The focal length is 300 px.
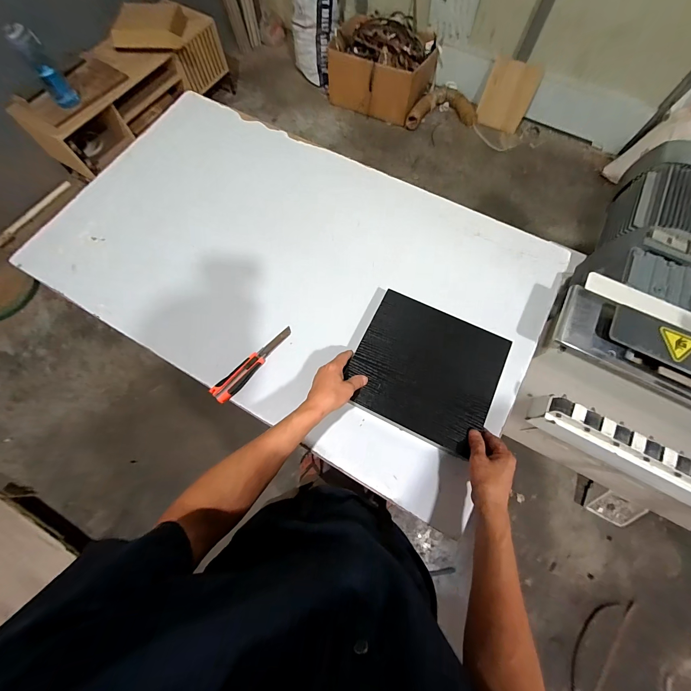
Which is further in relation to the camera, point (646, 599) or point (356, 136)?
point (356, 136)

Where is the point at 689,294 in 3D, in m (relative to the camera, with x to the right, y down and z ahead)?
(0.721, -0.108, 0.638)

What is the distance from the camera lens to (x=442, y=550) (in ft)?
4.431

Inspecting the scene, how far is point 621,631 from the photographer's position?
1315 millimetres

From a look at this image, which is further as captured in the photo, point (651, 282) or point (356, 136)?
point (356, 136)

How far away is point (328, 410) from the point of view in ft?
1.691

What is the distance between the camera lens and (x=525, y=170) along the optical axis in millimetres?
2089

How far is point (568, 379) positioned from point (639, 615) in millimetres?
1387

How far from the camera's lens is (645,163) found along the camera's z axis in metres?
0.905

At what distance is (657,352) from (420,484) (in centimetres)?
47.5

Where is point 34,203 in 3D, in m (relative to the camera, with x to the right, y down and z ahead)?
(-1.884, -0.860, 1.845)

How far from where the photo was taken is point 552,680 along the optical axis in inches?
50.56

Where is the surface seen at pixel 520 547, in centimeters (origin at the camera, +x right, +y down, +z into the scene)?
(80.0, 92.7, 139.3)

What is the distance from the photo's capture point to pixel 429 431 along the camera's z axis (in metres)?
0.571

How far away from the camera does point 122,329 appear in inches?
28.40

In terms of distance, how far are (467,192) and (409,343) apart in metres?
1.897

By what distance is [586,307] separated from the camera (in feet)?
1.959

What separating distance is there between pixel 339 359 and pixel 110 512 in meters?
1.507

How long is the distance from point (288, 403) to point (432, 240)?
1.676ft

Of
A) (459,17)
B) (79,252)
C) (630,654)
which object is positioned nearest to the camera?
(79,252)

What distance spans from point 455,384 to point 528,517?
1.228 metres

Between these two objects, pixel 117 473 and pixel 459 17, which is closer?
pixel 117 473

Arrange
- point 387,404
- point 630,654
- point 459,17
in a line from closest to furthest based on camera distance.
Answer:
1. point 387,404
2. point 630,654
3. point 459,17
